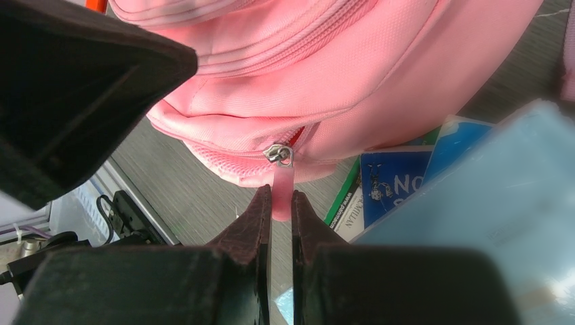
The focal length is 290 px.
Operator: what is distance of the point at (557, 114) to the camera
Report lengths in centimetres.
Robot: 8.4 centimetres.
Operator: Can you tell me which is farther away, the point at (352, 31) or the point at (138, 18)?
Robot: The point at (138, 18).
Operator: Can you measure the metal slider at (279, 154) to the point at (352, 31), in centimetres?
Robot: 6.4 centimetres.
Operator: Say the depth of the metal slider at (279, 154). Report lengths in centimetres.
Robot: 14.5 centimetres.
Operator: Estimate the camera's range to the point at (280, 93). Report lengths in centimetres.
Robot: 13.5 centimetres.
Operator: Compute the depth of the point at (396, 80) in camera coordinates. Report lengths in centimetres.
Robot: 13.2 centimetres.
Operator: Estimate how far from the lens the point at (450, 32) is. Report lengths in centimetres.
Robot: 12.8 centimetres.
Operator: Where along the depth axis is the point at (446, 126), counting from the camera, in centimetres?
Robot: 11.1 centimetres.
